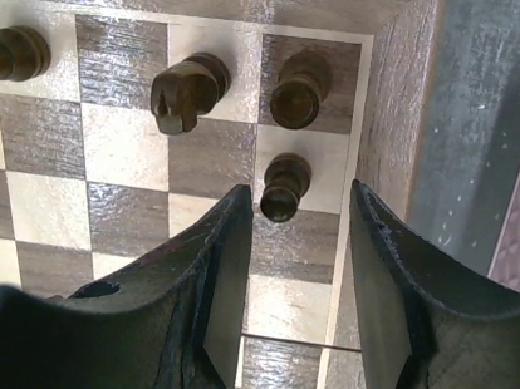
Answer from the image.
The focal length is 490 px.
Give the depth of the dark pawn at pixel <287, 176> relative to the camera.
[a] 18 millimetres
[b] 37 millimetres
[c] 75 millimetres
[d] 153 millimetres
Answer: [d]
How far must you still advance to be level with the board at pixel <47, 178>?
[a] 41 millimetres
[b] 4 millimetres
[c] 9 millimetres
[d] 20 millimetres
Answer: [d]
What lateral offset separates the dark pawn at pixel <287, 176> from the gripper's fingertips? [mm]
Answer: 5 millimetres to the left
